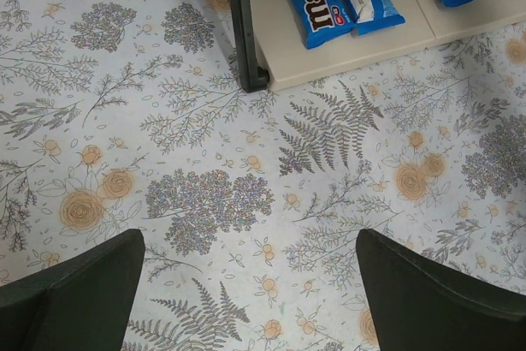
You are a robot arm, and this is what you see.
Give me the depth of the black shelf post @ <244, 37>.
Approx. 36.8 centimeters.
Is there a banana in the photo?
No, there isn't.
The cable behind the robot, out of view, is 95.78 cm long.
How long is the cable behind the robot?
The cable is 95.78 cm long.
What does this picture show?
It shows a surface with a floral and fern pattern, a cream-coloured shelf holding blue packets at the top, and two dark gripper fingers at the bottom.
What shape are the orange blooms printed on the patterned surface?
They are roughly round.
